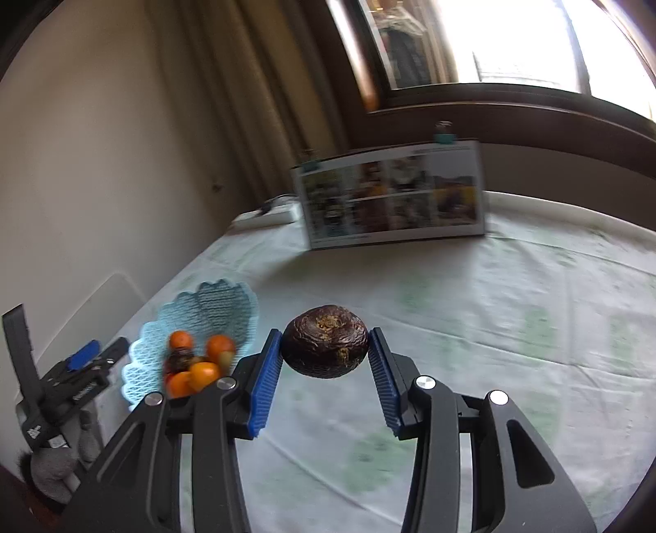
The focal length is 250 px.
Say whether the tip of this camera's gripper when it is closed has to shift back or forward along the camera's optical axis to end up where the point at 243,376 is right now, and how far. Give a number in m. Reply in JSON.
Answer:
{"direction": "back", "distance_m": 0.049}

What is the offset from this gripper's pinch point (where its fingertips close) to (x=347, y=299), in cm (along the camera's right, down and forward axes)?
(2.5, -0.1, 18.1)

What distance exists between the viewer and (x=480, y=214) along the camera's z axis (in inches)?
12.19

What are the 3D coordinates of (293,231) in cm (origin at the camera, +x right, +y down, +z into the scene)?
(-6.8, -8.1, 51.5)

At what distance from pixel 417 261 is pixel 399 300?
0.075 m

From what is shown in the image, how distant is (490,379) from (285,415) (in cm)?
18.9

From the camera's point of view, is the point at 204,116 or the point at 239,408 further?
the point at 204,116

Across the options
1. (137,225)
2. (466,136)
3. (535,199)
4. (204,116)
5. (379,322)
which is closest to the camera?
(379,322)

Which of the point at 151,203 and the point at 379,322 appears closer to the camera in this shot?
the point at 379,322

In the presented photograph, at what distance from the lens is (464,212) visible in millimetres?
318

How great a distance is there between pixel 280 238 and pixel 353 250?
0.180 m

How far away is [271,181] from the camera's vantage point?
0.886 metres

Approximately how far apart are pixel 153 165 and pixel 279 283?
69.0 cm

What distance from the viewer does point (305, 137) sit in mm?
736

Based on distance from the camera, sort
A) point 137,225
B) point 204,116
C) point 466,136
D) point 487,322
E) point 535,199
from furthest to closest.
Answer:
1. point 204,116
2. point 137,225
3. point 466,136
4. point 535,199
5. point 487,322

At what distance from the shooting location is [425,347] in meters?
0.222

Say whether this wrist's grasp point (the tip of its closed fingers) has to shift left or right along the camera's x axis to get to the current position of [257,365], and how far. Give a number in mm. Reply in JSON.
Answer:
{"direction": "left", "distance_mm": 27}

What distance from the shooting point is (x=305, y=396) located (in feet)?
0.719

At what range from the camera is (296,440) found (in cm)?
18.4

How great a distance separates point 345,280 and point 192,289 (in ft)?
1.031

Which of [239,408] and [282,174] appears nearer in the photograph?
[239,408]

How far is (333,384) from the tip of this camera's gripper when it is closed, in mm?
117

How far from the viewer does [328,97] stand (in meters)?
0.698

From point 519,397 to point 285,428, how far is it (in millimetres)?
209

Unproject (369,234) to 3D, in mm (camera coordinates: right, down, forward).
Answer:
(66, -56, 383)

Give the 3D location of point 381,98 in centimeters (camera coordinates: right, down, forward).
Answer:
(19.0, -58.7, 69.8)

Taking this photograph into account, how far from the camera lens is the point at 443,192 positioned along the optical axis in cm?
32.0
